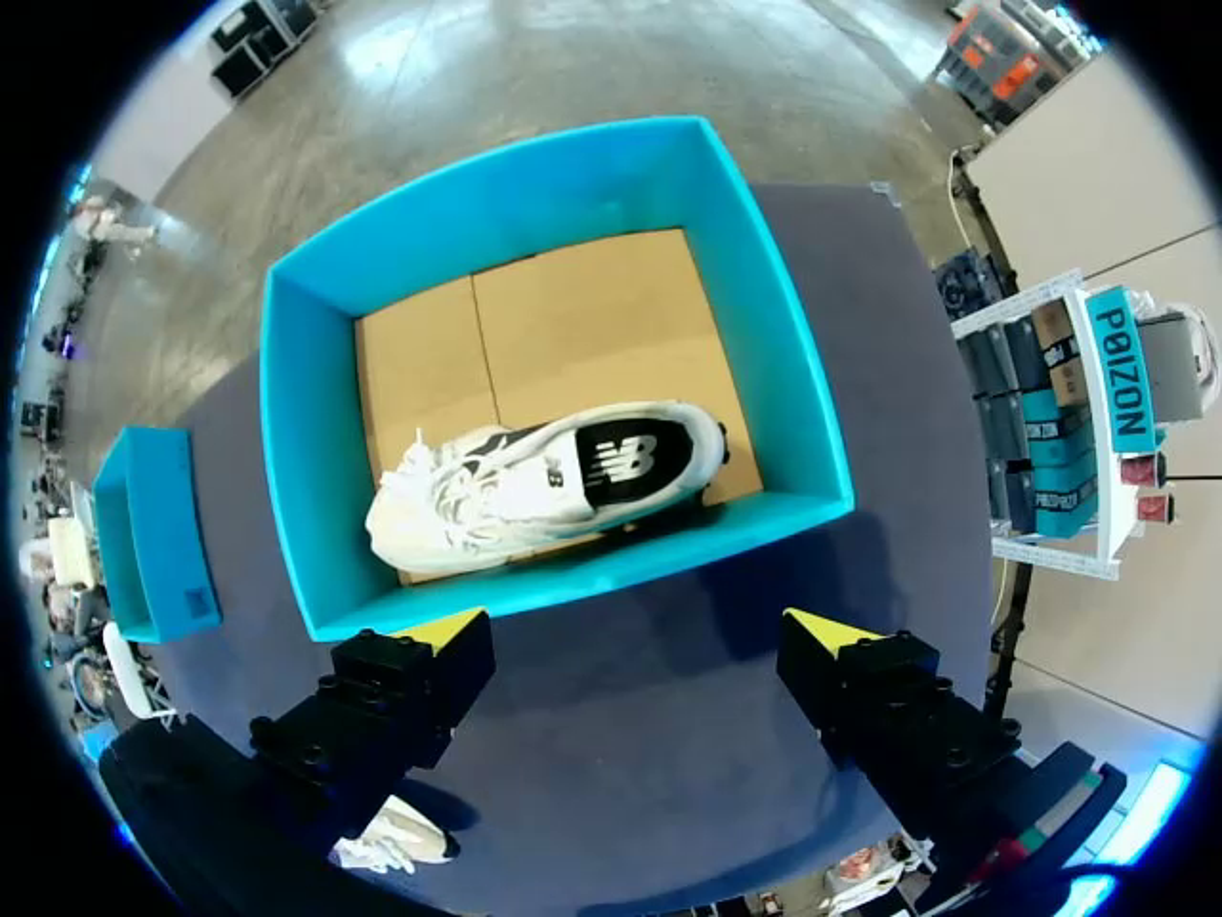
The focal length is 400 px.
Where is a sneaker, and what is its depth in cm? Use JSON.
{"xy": [468, 505], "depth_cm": 24.5}
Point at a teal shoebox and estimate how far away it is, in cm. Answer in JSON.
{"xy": [548, 191], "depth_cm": 25.8}
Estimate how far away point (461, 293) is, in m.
0.34
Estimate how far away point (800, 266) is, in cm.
35.7
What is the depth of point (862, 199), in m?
0.36
